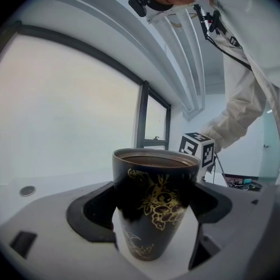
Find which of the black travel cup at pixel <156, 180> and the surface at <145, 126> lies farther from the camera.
The surface at <145, 126>
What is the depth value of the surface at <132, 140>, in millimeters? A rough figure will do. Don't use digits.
One thousand seventy-seven millimetres
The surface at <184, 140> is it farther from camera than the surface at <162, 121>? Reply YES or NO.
NO
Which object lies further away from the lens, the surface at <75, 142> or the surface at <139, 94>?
The surface at <139, 94>
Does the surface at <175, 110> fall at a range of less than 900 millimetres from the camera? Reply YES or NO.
NO
